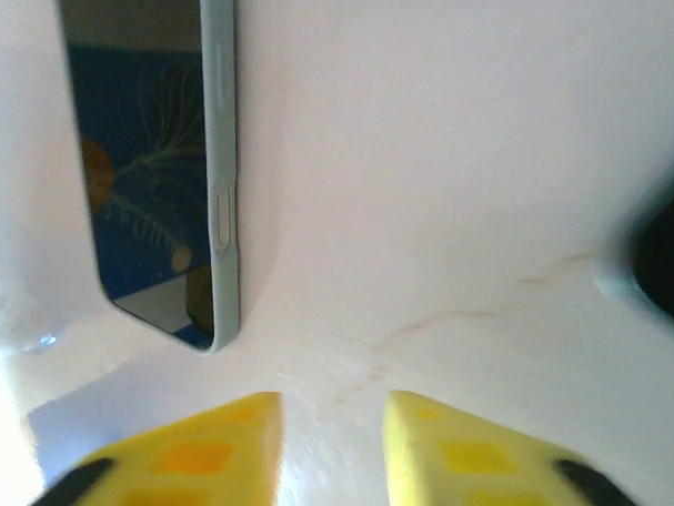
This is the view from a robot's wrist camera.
- what's the real distance the point at (174, 466) to the point at (639, 174)
(Unit: m)
- about 0.099 m
- Depth of the point at (113, 337) from the viewer, in m?
- about 0.207 m
- I'd like to know the distance between the point at (113, 337) and the point at (376, 426). (Unit: m)
- about 0.141 m
